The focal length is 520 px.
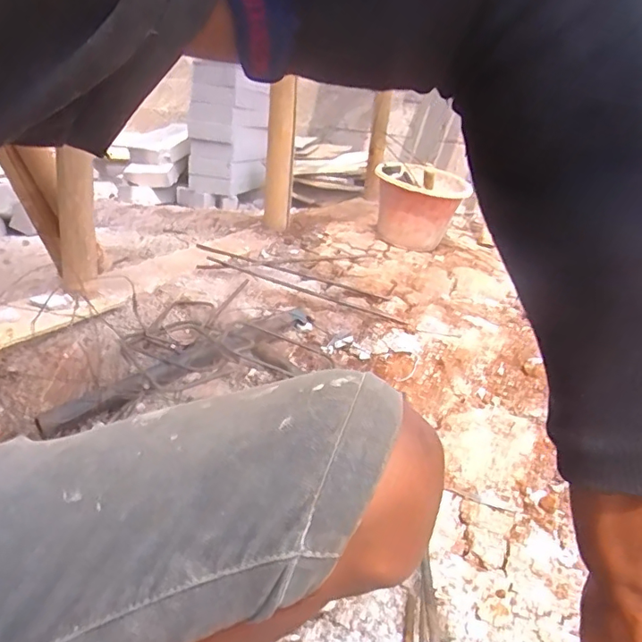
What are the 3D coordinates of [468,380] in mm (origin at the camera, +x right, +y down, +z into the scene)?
(262, 106, 919)

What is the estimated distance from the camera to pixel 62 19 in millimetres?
146

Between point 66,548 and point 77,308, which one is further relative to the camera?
point 77,308

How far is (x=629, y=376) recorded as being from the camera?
0.579ft

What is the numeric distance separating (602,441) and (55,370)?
0.779 metres

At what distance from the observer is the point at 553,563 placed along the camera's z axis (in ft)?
2.063

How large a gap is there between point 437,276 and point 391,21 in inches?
47.59

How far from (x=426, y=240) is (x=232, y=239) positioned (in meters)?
0.557

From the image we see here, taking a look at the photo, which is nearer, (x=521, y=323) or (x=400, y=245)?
(x=521, y=323)

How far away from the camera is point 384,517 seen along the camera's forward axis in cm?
22.4

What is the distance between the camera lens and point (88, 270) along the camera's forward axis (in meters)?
0.862

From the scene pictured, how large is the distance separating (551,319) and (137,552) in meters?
0.205

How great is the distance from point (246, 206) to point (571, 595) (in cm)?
205.7

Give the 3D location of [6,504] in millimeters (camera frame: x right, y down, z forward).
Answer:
(-166, 97, 273)

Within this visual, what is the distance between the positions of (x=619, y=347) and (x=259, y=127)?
2.035 m

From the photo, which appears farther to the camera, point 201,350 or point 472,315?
point 472,315

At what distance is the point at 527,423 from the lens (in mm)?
819

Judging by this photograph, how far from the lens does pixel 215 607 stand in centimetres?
23.0

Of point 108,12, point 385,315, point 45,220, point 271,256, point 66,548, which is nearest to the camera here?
point 108,12

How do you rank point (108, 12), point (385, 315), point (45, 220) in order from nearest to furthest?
point (108, 12) < point (45, 220) < point (385, 315)

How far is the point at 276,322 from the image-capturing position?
0.963 metres

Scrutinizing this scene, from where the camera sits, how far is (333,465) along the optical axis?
0.723 feet

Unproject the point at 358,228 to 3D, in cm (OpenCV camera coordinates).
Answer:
(11.5, -28.6, 159.6)
